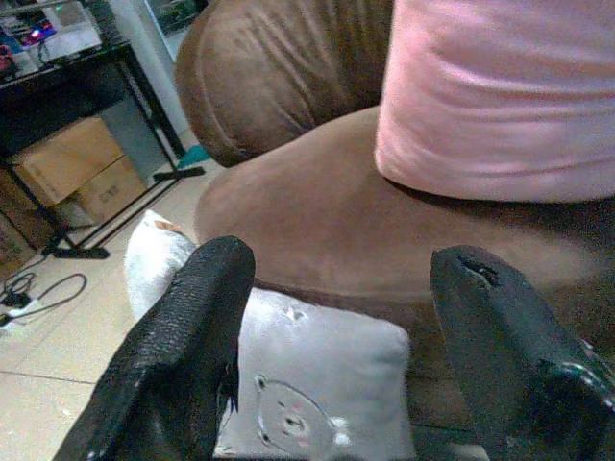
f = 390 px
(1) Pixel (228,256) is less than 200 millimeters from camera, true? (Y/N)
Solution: Y
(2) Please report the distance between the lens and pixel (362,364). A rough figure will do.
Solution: 320 millimeters
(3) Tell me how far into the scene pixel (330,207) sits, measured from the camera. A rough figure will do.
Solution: 474 millimeters
